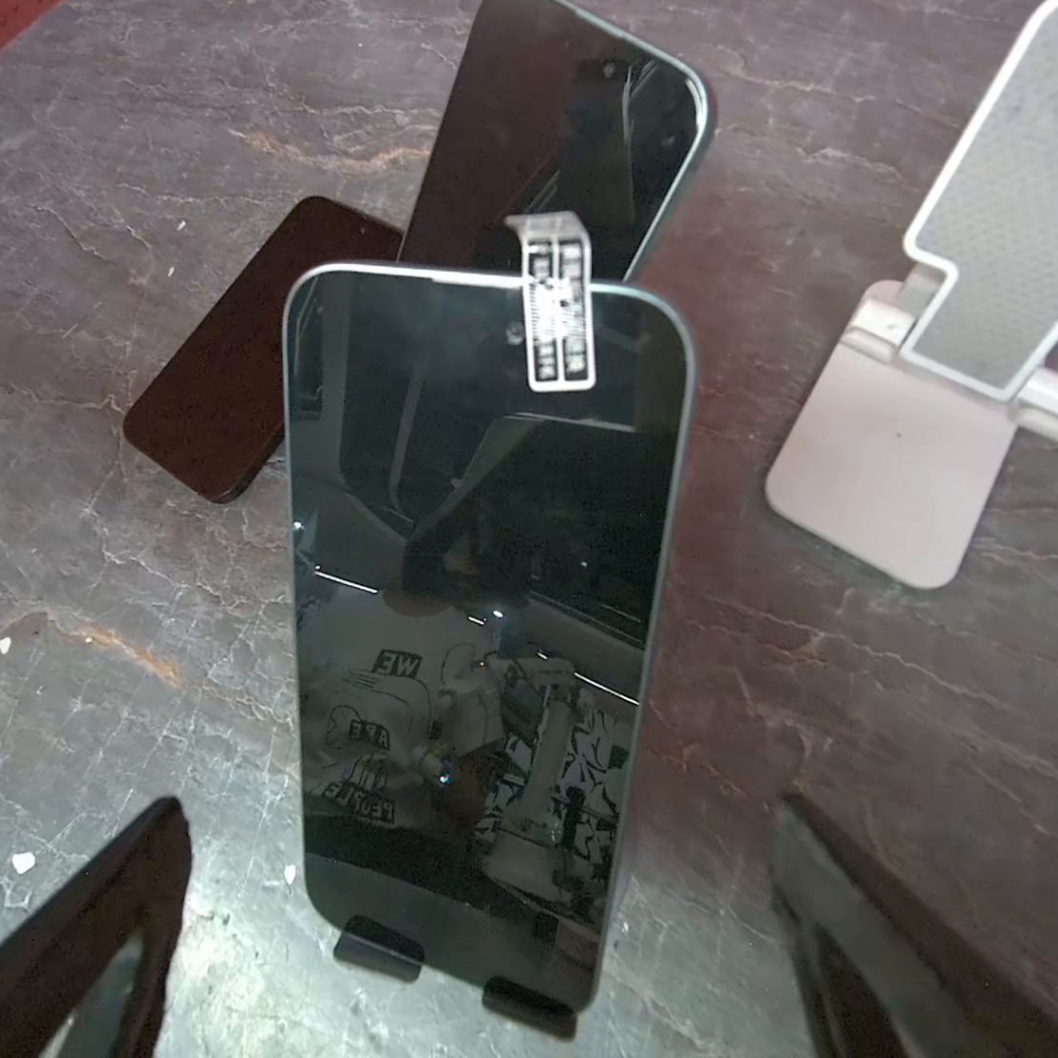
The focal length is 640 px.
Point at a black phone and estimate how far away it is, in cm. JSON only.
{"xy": [482, 498], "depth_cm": 11.1}
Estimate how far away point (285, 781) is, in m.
0.23
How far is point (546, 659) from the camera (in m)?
0.12
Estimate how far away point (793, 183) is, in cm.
30.0
